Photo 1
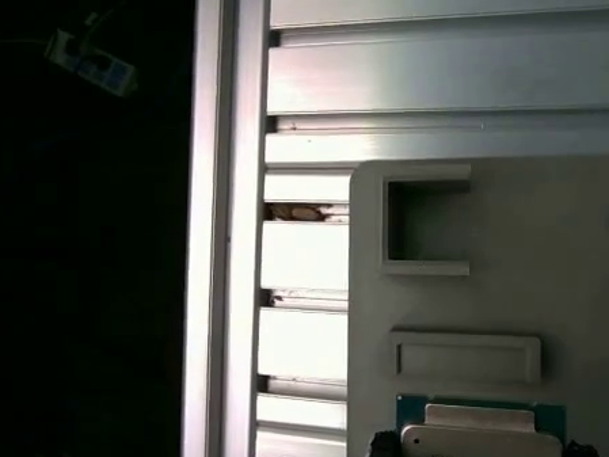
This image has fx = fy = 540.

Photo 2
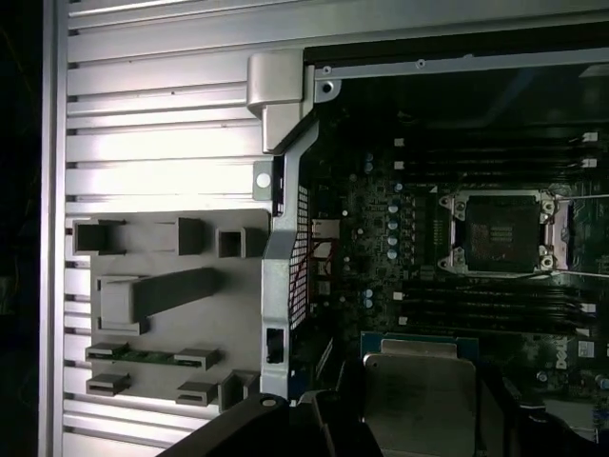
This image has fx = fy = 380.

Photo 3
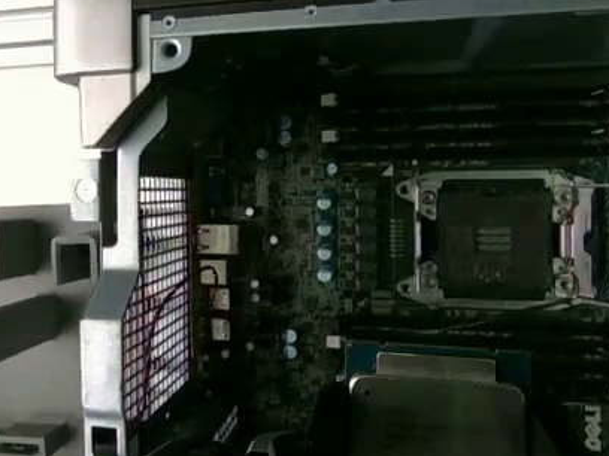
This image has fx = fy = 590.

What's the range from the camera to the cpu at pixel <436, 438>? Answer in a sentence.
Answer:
The camera is separated from the cpu at pixel <436, 438> by 16.2 centimeters.
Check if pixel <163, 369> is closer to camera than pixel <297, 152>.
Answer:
yes
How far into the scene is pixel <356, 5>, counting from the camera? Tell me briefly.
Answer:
The z-distance from the camera to pixel <356, 5> is 19.0 centimeters.
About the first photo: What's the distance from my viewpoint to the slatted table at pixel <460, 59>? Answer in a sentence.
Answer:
The camera's distance to the slatted table at pixel <460, 59> comes out to 23.2 centimeters.
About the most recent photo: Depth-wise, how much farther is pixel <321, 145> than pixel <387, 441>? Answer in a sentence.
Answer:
Compared with pixel <387, 441>, pixel <321, 145> is farther from the lens by 17.8 centimeters.
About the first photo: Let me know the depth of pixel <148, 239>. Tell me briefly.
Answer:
The distance between the lens and pixel <148, 239> is 108.9 centimeters.
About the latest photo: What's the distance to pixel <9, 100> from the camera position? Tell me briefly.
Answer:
The depth of pixel <9, 100> is 39.2 centimeters.
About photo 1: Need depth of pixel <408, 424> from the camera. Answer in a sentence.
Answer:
The estimated depth of pixel <408, 424> from the camera is 15.4 centimeters.
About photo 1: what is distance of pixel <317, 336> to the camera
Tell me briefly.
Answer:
Pixel <317, 336> lies at roughly 23.9 centimeters from the camera.
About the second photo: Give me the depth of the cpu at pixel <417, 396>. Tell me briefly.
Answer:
The cpu at pixel <417, 396> sits 13.5 centimeters from the camera.
